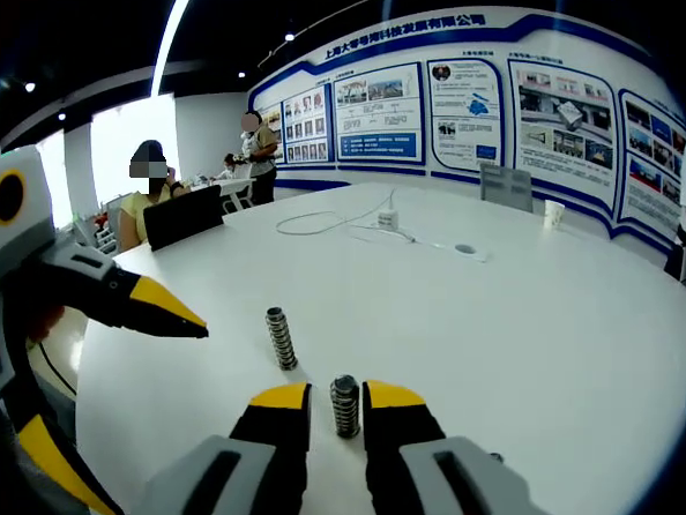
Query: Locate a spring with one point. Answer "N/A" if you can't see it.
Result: x=344, y=407
